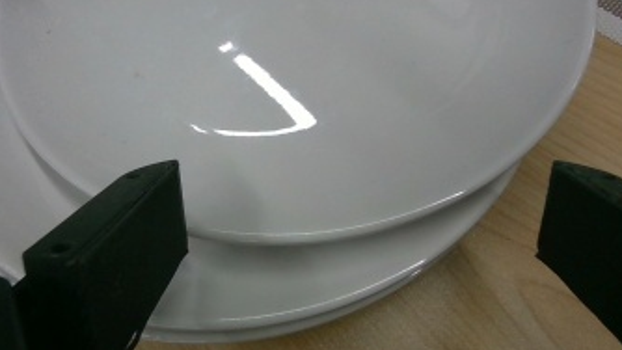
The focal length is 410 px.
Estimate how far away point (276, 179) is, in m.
0.100
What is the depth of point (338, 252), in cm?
8.8
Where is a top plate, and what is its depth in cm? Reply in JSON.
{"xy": [345, 64], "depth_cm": 13.6}
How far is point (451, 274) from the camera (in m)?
0.121
